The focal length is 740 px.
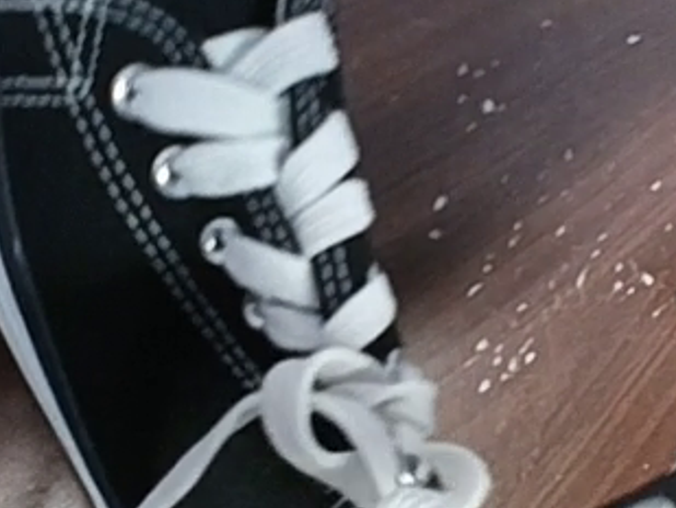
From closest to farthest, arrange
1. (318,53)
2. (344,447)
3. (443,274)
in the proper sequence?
(344,447), (318,53), (443,274)

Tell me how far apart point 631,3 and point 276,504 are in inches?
10.21

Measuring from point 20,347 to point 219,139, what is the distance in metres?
0.057

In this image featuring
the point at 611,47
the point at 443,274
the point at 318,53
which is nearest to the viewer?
the point at 318,53

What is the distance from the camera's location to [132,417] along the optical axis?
14.0cm

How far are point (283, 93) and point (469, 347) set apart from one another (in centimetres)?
12.4

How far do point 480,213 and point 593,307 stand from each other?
7.1 centimetres

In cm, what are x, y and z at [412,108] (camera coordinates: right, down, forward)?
(2.2, -4.4, 21.9)

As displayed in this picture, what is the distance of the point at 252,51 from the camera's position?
0.133 meters

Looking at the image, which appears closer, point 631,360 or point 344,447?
point 344,447

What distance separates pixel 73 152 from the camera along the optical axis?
12.9 centimetres

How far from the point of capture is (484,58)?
237 millimetres

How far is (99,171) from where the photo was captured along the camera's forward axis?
0.433ft

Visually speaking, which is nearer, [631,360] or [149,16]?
[149,16]

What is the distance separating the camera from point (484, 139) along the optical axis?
0.236 m

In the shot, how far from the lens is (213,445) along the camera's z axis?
14.3 centimetres

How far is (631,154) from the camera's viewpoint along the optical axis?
0.942 ft

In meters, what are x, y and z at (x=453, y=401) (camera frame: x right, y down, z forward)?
(0.036, 0.047, 0.227)

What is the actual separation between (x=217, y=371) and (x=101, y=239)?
0.036 metres

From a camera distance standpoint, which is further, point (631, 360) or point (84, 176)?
point (631, 360)

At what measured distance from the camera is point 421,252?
219 mm

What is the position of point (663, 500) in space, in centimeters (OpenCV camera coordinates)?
(5.6, 4.4, 11.6)

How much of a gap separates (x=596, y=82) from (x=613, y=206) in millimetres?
50
